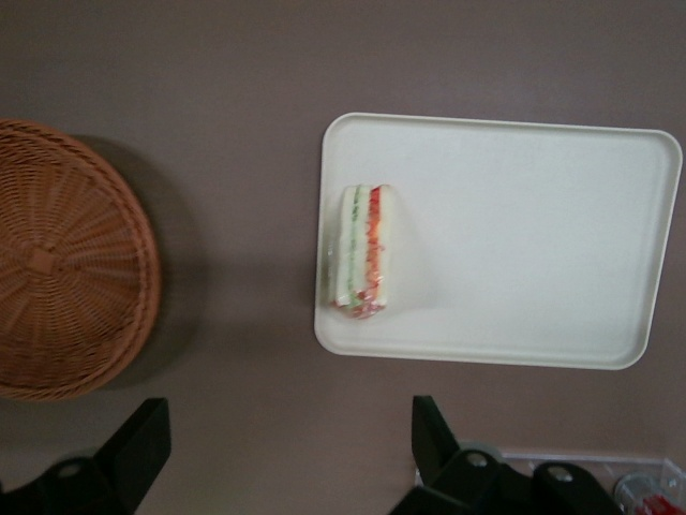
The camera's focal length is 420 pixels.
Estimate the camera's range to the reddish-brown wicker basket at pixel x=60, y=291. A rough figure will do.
approximately 47 cm
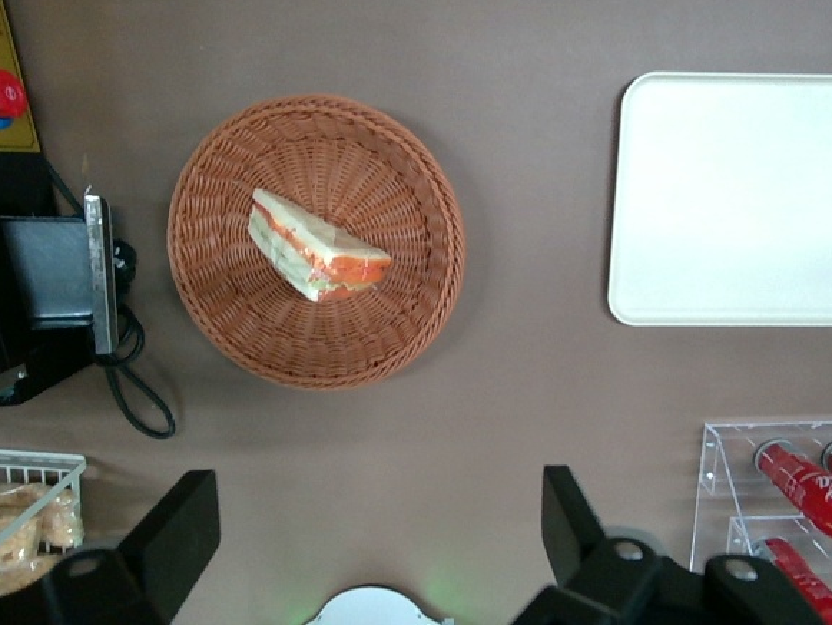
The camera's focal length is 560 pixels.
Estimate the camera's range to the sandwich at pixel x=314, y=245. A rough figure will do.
approximately 49 cm
